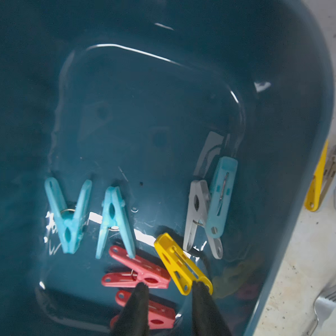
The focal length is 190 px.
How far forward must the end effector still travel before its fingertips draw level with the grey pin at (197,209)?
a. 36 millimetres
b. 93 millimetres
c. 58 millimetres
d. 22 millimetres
c.
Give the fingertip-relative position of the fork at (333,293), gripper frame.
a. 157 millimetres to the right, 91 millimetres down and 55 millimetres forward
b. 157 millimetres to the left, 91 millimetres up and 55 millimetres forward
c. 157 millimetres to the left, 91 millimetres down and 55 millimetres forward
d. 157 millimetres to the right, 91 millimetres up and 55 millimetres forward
a.
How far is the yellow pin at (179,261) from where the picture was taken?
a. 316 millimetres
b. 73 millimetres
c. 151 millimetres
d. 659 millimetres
c.
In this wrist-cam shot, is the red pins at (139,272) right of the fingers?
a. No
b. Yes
a.
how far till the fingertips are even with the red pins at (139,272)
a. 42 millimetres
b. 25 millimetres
a.
